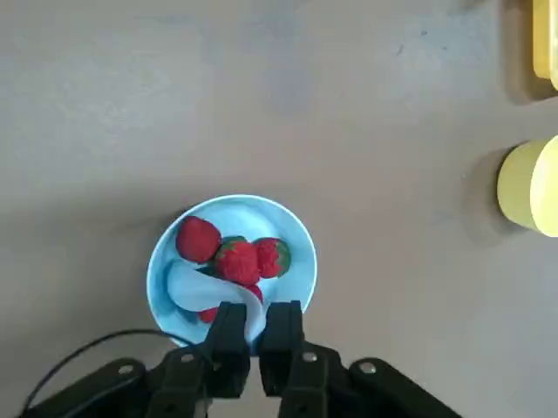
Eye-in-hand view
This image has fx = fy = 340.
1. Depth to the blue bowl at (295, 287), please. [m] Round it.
Its depth is about 0.27 m.
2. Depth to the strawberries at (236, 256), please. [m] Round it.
Its depth is about 0.24 m.
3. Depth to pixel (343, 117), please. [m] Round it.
Its depth is about 0.30 m.
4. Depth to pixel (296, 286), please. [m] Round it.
Its depth is about 0.27 m.
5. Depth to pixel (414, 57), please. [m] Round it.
Its depth is about 0.33 m.
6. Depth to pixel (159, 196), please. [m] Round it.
Its depth is about 0.25 m.
